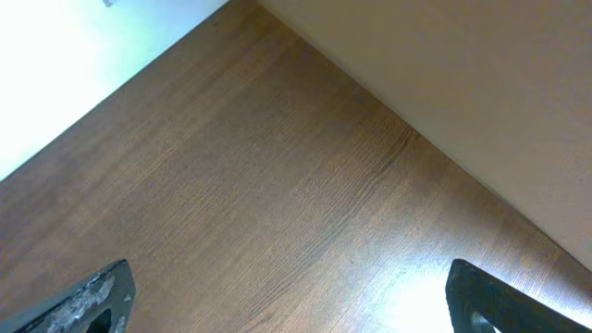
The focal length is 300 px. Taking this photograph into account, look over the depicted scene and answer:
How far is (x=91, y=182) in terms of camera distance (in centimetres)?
44.6

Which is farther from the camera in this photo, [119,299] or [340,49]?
[340,49]

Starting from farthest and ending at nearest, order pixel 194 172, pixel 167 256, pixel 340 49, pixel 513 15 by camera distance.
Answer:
pixel 340 49 > pixel 194 172 > pixel 167 256 > pixel 513 15

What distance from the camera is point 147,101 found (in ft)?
1.606

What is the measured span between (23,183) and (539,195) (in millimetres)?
751

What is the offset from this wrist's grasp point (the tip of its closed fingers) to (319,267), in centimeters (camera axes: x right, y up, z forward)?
(3.8, -11.4, 34.2)

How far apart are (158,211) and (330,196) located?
0.850 ft

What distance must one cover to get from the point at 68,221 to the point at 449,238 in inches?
22.34

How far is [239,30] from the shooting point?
0.542 m

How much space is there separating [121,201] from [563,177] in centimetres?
60.1

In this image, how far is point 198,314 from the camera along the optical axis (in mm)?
408

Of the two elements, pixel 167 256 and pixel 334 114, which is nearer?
pixel 167 256

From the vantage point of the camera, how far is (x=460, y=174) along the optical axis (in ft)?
1.621

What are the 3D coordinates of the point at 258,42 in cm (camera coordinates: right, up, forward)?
(-6.2, 22.2, 53.8)

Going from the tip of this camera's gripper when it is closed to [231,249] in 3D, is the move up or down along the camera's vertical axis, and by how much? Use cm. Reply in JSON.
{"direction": "down", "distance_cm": 8.7}

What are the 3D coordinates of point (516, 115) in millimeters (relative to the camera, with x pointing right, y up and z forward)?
(269, 60, 357)

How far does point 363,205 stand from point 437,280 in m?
0.153

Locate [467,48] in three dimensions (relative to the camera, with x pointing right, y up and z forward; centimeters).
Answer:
(20.0, 13.4, 34.2)

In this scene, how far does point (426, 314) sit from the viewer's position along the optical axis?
0.429 m

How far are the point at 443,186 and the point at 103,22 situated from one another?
55.0 cm

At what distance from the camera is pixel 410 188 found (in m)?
0.481

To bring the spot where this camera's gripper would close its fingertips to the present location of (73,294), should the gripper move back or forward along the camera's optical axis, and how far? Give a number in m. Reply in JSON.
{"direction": "back", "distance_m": 0.024}

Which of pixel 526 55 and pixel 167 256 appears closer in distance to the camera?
pixel 526 55

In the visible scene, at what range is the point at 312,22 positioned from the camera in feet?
1.647

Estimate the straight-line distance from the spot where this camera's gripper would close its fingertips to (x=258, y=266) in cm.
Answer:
35.7

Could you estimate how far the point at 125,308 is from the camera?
0.273ft

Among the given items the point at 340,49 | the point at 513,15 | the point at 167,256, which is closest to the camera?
the point at 513,15
